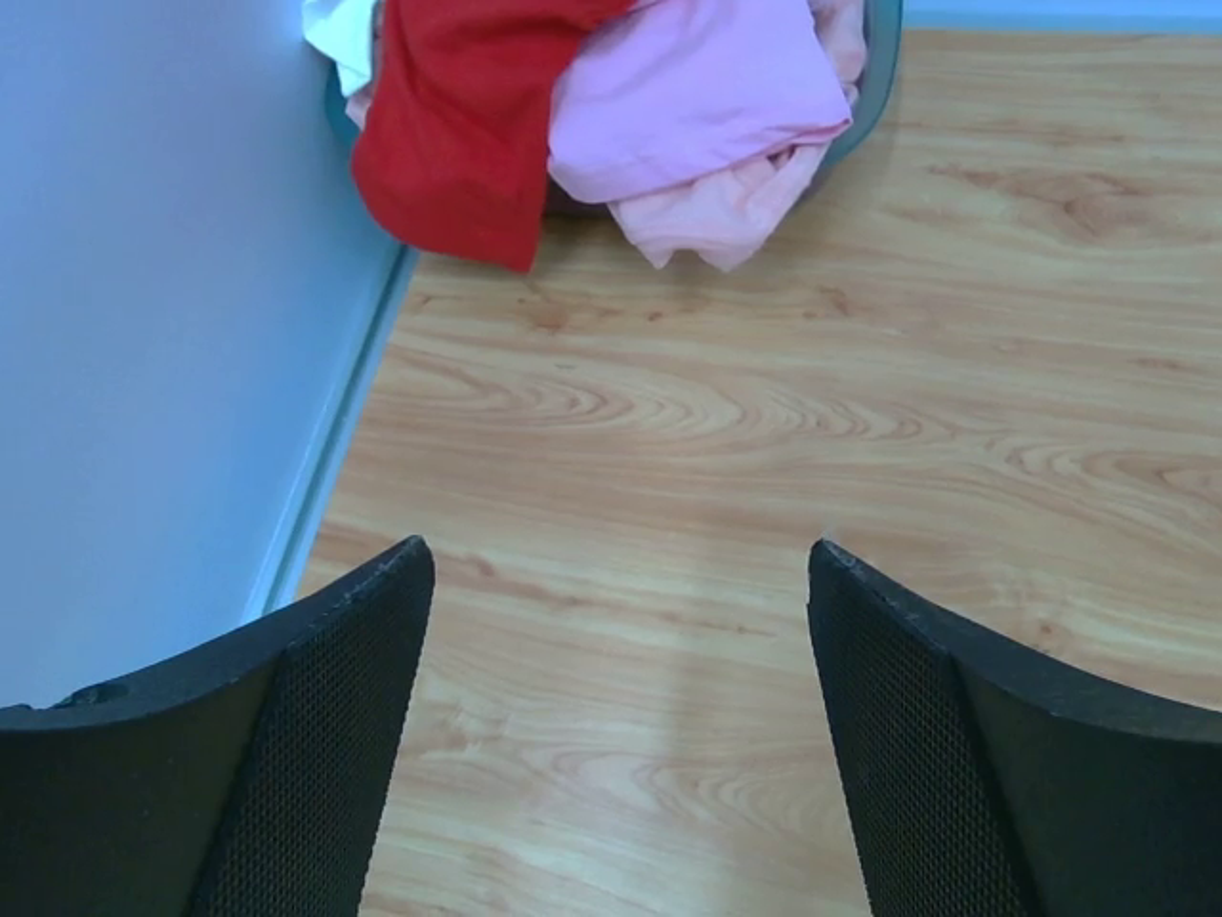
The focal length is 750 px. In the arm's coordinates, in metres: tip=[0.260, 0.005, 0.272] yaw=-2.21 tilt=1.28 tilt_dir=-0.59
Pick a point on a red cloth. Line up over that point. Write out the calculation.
Red cloth: at (451, 148)
Where the gripper would land: (701, 707)
Error right in the picture ≈ -0.123 m
Error up in the picture ≈ 0.291 m
Picture right, in the arm's axes = (cos(yaw), sin(yaw)) = (cos(-2.21), sin(-2.21)) = (-0.597, -0.803)
Picture up, in the arm's axes = (-sin(yaw), cos(yaw)) = (0.803, -0.597)
Move = error right × picture right + error up × picture up = -0.123 × (-0.597, -0.803) + 0.291 × (0.803, -0.597) = (0.307, -0.075) m
Target = tip + move = (0.260, 0.005) + (0.307, -0.075) = (0.567, -0.070) m
Distance to move = √(0.307² + (-0.075)²) = 0.316 m
Already lined up (within 0.02 m)? 0.316 ≥ 0.02, so no
